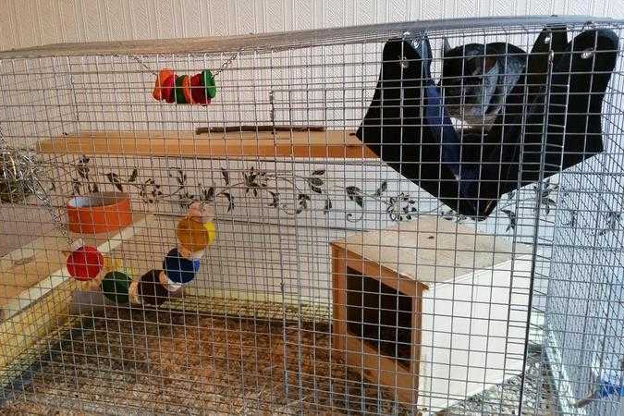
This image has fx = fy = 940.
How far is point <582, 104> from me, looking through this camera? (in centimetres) I'd estimate 143.2 cm.
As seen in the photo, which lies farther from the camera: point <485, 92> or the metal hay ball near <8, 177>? My answer is the metal hay ball near <8, 177>.
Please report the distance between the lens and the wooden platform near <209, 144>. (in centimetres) Depth: 169.0 cm.
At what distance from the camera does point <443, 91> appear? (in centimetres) The depth is 146.6 cm.
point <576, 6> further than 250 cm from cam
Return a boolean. false
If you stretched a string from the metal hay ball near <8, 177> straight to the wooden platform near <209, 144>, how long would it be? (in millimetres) They're about 396 mm apart.
